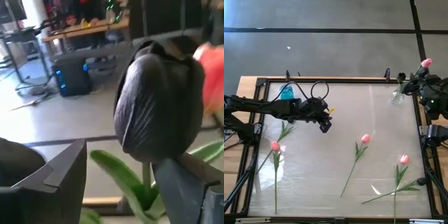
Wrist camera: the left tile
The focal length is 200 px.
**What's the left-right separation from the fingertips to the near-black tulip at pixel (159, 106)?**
right 0.4 inches

